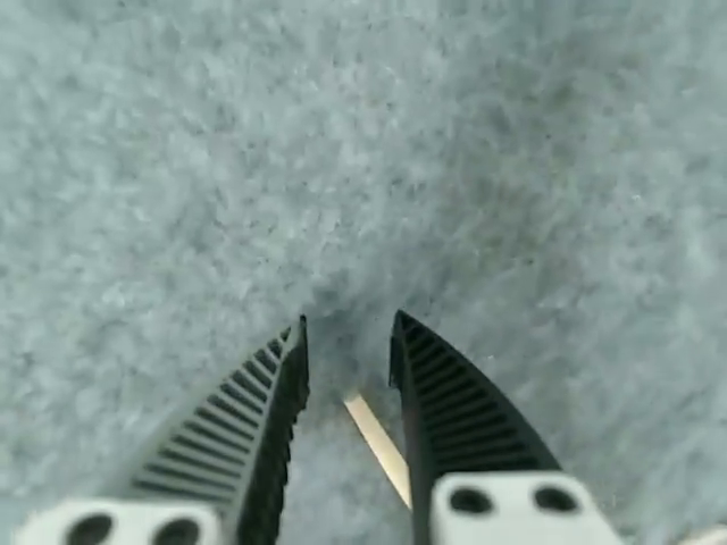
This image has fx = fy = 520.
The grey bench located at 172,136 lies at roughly 12.1 centimeters from the camera.
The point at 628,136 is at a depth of 13.4 centimeters.
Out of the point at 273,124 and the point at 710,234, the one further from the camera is the point at 710,234.
